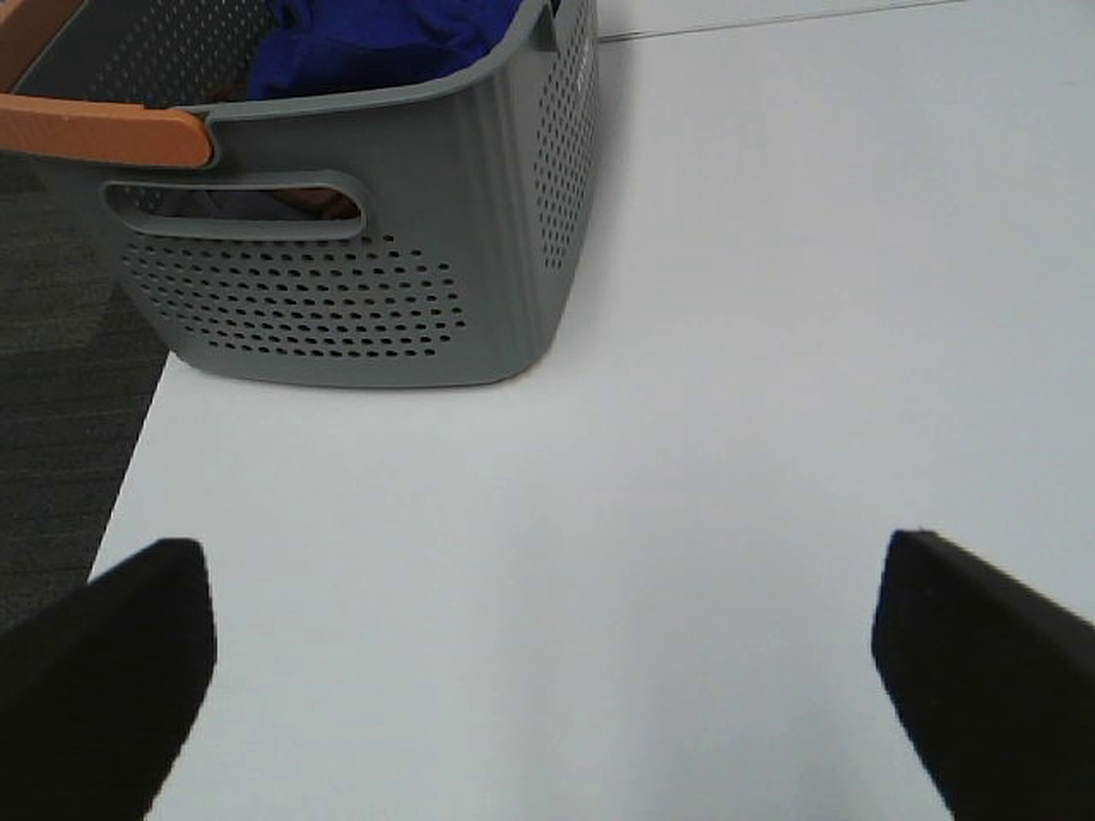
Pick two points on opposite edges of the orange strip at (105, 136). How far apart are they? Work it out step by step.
True size ≈ 2.4 cm
Endpoints: (103, 161), (108, 103)
Size in pixels = √((108 - 103)² + (161 - 103)²) = 58 px
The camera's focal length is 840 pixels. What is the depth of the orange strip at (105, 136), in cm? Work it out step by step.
Depth = focal length · true size / size in pixels = 840 · 2.4 / 58 = 34.8 cm
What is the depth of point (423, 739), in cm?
35.3
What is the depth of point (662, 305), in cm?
49.5
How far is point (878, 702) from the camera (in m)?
0.342
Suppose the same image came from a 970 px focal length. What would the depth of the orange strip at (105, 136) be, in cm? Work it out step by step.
Depth = focal length · true size / size in pixels = 970 · 2.4 / 58 = 40.1 cm
